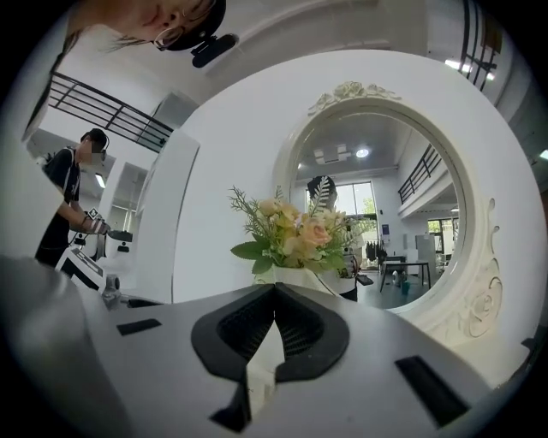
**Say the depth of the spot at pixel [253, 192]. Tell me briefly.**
Somewhere near 45.1 centimeters.

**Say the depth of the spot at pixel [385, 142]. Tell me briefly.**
Somewhere near 25.7 centimeters.

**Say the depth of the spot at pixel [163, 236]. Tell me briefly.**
Somewhere near 69.2 centimeters.

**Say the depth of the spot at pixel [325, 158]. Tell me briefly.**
Somewhere near 33.5 centimeters.

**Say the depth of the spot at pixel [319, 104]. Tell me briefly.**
Somewhere near 32.3 centimeters.

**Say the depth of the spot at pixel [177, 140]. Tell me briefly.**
Somewhere near 77.2 centimeters.

